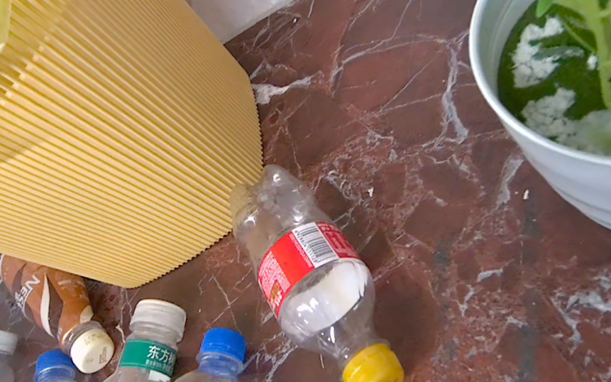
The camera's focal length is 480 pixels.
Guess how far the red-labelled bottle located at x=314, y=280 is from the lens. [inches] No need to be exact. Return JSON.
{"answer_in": 11}
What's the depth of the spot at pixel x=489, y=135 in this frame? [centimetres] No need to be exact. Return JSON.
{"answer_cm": 31}
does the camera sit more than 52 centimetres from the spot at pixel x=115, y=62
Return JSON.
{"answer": false}
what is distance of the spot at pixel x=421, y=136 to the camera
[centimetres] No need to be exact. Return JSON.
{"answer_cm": 34}
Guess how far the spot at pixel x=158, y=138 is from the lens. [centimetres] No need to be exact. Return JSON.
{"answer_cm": 32}
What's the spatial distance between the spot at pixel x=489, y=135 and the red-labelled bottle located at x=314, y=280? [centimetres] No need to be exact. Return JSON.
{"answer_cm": 14}
